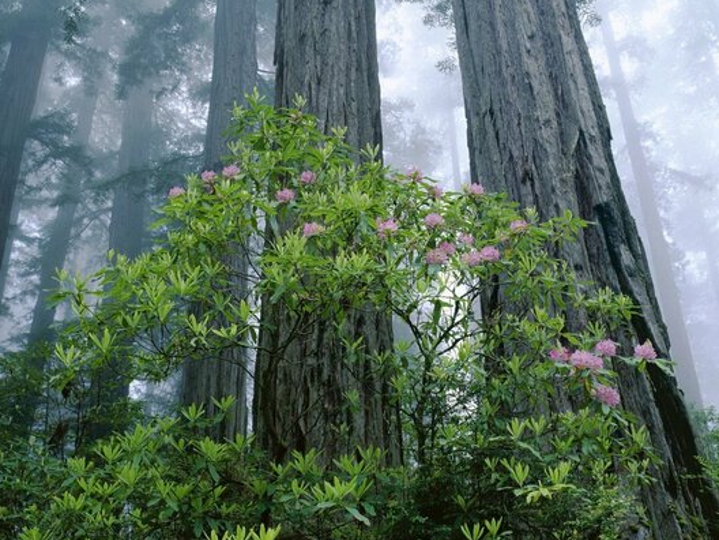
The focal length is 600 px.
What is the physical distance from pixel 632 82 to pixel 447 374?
32213 mm

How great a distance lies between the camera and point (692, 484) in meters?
2.78

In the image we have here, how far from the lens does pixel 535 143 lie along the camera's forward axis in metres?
3.38

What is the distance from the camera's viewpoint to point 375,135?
3661 millimetres

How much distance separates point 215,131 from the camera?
8.80 metres

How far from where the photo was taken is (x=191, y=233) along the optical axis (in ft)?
7.51

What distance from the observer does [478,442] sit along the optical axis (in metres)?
1.98

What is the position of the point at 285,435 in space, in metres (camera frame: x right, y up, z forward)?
(-0.32, -0.71, 2.56)

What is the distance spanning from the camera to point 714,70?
34796 millimetres

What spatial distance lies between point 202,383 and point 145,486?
4.99 meters

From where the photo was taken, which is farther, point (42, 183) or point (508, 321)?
point (42, 183)

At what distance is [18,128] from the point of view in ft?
43.1

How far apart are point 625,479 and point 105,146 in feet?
89.1

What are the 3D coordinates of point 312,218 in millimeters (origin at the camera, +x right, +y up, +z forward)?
(-189, 205, 2408)

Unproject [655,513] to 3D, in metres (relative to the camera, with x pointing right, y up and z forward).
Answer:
(1.28, -1.05, 2.57)

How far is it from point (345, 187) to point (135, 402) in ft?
16.1

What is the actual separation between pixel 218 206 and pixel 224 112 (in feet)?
23.6

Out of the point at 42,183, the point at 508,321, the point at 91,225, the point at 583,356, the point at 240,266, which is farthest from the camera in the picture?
the point at 91,225

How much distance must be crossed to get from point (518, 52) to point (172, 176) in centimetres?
934

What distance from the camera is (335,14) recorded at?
12.6 ft

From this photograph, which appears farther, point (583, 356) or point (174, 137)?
point (174, 137)

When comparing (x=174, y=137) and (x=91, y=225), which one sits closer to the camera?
(x=174, y=137)

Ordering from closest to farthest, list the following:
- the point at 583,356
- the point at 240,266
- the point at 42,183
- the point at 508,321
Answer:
1. the point at 583,356
2. the point at 508,321
3. the point at 240,266
4. the point at 42,183
